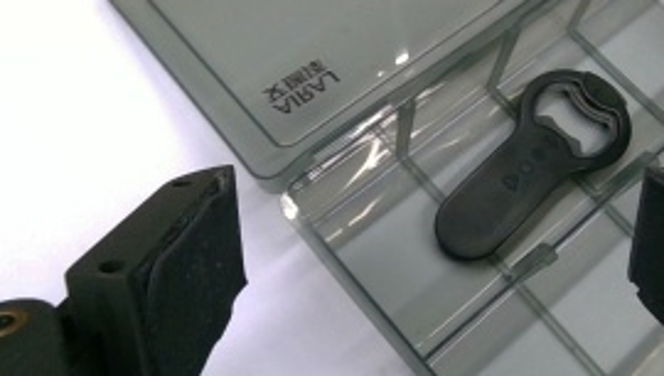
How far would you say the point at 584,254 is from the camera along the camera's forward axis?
18.8cm

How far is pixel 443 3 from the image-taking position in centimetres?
22.9

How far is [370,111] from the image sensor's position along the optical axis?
0.174m

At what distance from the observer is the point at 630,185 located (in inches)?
7.71

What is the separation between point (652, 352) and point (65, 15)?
26.7 cm

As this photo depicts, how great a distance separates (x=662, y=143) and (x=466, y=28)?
0.095 metres

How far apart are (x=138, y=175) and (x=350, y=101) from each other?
0.278ft

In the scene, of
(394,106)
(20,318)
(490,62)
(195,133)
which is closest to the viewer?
(20,318)

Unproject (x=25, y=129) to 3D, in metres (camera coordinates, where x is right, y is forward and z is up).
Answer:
(-0.116, 0.221, 0.022)

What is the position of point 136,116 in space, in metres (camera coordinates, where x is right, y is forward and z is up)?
(-0.075, 0.221, 0.028)

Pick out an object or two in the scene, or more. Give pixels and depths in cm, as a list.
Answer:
- opener [527,165]: 19.0 cm

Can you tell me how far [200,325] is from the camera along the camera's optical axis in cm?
8.6

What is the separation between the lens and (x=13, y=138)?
22.0cm

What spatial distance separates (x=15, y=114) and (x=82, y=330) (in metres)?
0.181

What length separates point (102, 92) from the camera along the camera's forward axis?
226 millimetres

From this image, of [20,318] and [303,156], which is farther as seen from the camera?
[303,156]

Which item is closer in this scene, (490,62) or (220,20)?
(490,62)

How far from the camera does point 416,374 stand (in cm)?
17.8
